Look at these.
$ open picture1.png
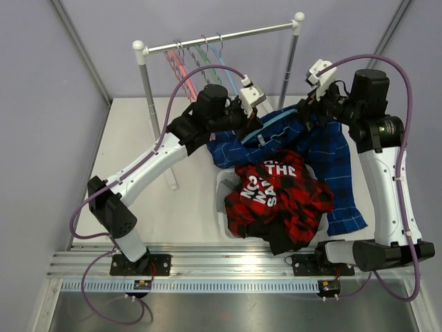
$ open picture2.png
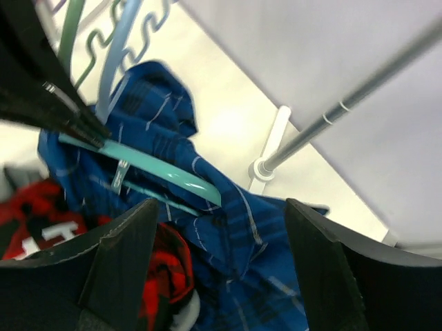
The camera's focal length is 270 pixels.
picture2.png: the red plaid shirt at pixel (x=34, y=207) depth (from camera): 0.258 m.
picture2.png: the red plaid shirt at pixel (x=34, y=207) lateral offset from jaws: Left: 0.180 m.
